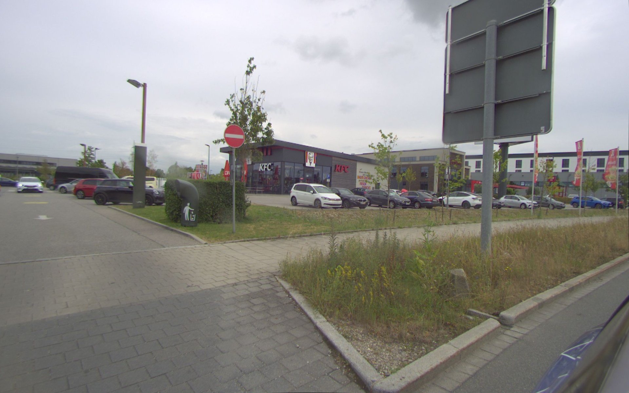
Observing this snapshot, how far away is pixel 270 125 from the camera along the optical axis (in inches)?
489

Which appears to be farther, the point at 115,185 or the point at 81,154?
the point at 81,154

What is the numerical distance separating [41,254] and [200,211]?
17.0 ft

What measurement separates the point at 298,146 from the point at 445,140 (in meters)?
33.9

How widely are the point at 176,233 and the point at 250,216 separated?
405 centimetres

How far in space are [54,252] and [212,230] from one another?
3646 mm

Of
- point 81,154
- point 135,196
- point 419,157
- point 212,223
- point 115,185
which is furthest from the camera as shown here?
point 419,157

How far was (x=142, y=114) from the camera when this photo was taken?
16.2 m

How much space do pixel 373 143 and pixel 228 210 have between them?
9474 mm

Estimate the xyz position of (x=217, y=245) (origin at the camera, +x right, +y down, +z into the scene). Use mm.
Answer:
(-2092, 1139, 7298)

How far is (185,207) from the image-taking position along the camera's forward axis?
9669mm

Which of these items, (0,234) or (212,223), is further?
(212,223)

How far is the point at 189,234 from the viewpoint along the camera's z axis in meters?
8.19

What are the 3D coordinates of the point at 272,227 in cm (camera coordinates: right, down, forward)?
(-119, 105, 1030)

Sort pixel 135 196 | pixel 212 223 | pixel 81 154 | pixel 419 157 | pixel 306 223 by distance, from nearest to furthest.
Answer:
pixel 212 223, pixel 306 223, pixel 135 196, pixel 81 154, pixel 419 157

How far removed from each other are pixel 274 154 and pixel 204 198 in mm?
31631

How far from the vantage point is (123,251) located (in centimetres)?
629

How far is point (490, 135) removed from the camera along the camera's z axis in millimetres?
7547

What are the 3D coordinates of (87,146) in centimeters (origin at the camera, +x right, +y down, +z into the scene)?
(-3346, -673, 4888)

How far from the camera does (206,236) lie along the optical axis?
8035 mm

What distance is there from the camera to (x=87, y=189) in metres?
22.8

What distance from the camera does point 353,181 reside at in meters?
49.7

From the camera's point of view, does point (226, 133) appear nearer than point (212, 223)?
Yes
